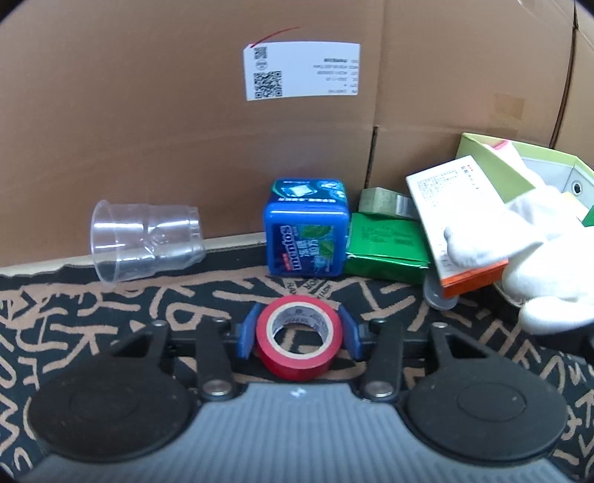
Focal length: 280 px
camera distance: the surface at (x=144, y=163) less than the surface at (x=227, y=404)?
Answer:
no
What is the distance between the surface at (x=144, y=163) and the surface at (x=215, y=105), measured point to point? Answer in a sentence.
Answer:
A straight line from the surface at (x=144, y=163) to the surface at (x=215, y=105) would be 65mm long.
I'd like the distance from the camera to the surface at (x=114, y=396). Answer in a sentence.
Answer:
Measured from the camera, the surface at (x=114, y=396) is 48mm away.
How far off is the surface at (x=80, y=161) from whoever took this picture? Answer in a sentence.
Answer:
The camera is separated from the surface at (x=80, y=161) by 147mm.
